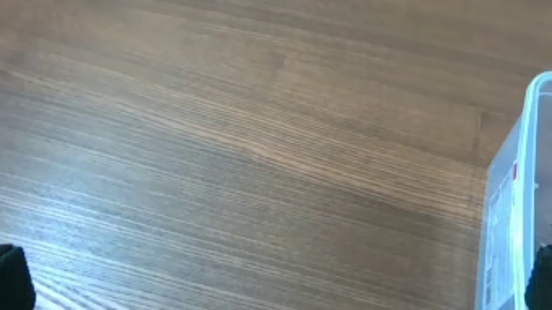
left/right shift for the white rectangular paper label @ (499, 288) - Right 11.3 cm
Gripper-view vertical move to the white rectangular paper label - Down
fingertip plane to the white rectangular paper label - 13.0 cm
